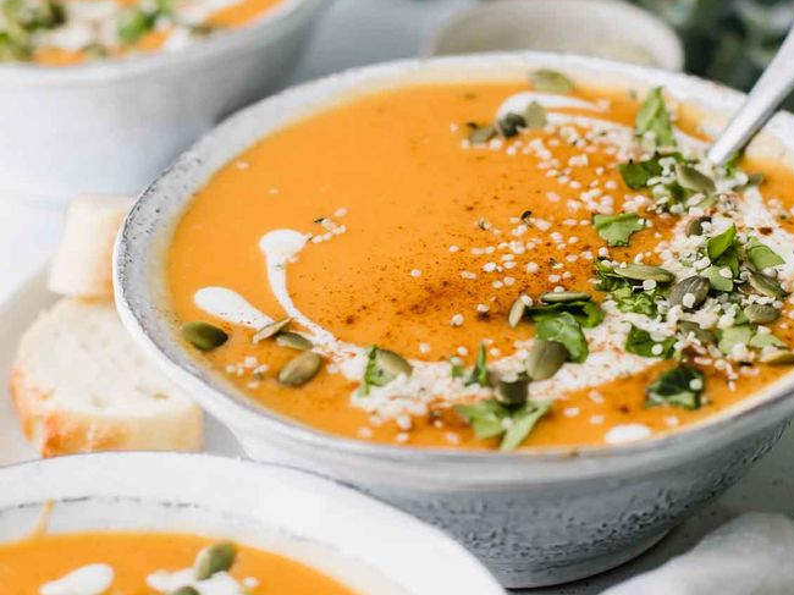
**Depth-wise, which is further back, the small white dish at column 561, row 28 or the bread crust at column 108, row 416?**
The small white dish.

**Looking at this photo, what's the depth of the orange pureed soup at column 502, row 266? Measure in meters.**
About 0.549 meters.

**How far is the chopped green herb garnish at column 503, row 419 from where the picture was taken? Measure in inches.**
About 19.8 inches.

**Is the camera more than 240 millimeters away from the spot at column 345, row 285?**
Yep.

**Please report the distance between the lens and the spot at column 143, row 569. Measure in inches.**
About 19.4 inches.

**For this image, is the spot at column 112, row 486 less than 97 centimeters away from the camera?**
Yep.

